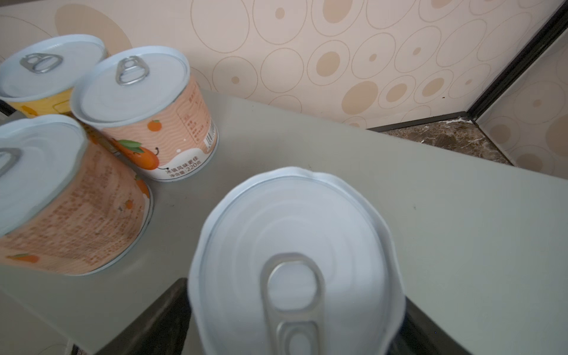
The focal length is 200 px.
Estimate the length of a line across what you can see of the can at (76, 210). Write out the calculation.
True size ≈ 8.9 cm
Edge pixels: (76, 121), (76, 274)
Size in pixels = 274 - 121 = 153 px
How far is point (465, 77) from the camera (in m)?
0.580
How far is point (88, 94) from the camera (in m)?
0.129
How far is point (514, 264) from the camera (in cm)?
12.1
